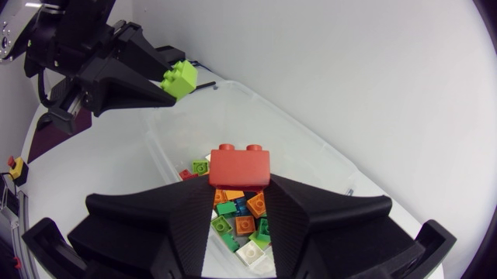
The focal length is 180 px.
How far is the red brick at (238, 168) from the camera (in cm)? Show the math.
Real span ≈ 3.1 cm
Opposite edges: (209, 168), (269, 168)
Span in pixels = 269 - 209 = 60 px
Distance = focal length × real span / span in pixels = 180 × 3.1 / 60 = 9.3 cm
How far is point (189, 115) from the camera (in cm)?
30.4
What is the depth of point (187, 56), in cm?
92.8
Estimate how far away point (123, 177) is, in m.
0.328
